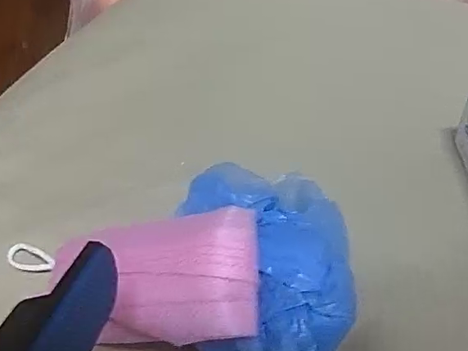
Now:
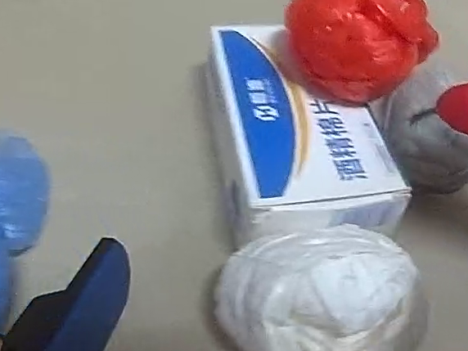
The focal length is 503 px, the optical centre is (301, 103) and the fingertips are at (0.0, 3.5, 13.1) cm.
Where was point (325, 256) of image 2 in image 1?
out of view
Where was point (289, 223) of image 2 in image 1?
out of view
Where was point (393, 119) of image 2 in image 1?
out of view
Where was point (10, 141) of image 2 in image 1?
[303, 183]
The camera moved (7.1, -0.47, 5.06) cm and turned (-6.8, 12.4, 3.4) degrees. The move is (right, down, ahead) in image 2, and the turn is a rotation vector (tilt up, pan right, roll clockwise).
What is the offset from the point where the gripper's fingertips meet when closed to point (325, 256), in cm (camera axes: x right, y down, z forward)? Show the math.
In image 1: out of view, so can't triangulate
Depth ≈ 12.4 cm
Right of the camera = (x - centre x) · depth / focal length = (325 - 301) · 12.4 / 503 = 0.6 cm
Down from the camera = (y - centre y) · depth / focal length = (256 - 103) · 12.4 / 503 = 3.8 cm
From the fingertips = (right, down, depth) - fingertips = (0.6, 3.8, 12.4) - (0.0, 3.5, 13.1) = (0.6, 0.3, -0.7) cm
If I closed now, would that point be between the fingertips? yes
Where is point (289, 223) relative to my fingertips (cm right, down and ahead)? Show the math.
In image 1: out of view, so can't triangulate
Depth ≈ 15.5 cm
Right of the camera = (x - centre x) · depth / focal length = (289 - 301) · 15.5 / 503 = -0.4 cm
Down from the camera = (y - centre y) · depth / focal length = (223 - 103) · 15.5 / 503 = 3.7 cm
From the fingertips = (right, down, depth) - fingertips = (-0.4, 3.7, 15.5) - (0.0, 3.5, 13.1) = (-0.4, 0.2, 2.4) cm
If I closed now, would that point be between the fingertips? no
